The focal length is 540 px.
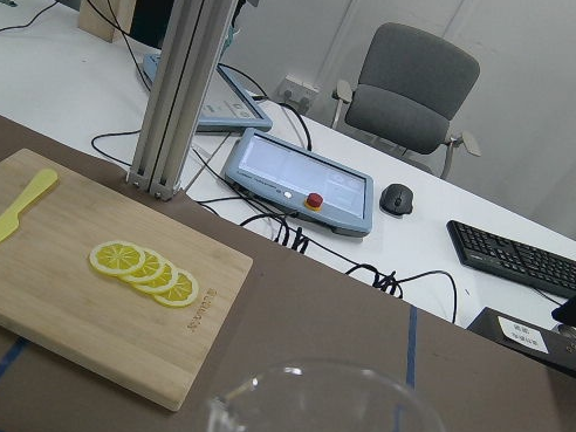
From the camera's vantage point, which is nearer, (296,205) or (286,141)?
(296,205)

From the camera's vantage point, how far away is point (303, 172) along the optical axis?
1.105m

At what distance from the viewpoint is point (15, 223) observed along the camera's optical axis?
57.7 centimetres

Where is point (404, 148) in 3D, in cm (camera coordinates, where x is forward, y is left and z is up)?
(229.7, -48.7, 28.4)

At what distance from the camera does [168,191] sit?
71.9cm

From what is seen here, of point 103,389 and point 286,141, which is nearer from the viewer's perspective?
point 103,389

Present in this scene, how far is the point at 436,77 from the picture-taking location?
2146 millimetres

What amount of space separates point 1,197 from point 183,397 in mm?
314

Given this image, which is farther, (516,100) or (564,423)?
(516,100)

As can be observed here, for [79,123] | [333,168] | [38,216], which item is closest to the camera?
[38,216]

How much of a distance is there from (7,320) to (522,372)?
0.645 metres

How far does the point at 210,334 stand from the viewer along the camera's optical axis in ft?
1.858

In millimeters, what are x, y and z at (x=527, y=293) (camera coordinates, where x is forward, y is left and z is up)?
(1123, -490, -159)

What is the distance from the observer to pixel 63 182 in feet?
2.171

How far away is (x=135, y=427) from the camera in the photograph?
47.3cm

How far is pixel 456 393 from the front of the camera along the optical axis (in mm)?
665

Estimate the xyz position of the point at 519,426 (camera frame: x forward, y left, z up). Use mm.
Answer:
(662, -281, -257)

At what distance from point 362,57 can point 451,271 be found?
1.656 metres

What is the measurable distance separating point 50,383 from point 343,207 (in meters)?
0.684

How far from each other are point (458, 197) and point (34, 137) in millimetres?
999

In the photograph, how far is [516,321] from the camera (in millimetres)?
906

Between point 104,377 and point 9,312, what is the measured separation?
0.353 feet

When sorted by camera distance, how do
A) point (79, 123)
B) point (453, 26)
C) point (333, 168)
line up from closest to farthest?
point (79, 123) < point (333, 168) < point (453, 26)
